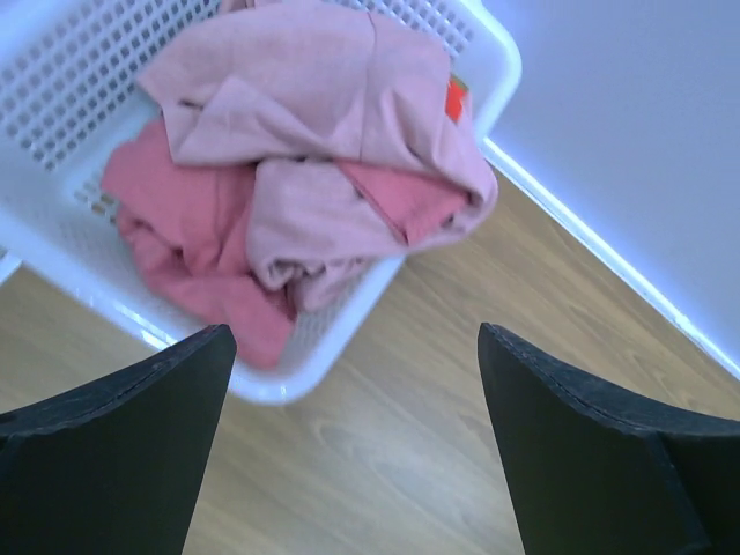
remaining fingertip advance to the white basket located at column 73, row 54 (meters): 0.21
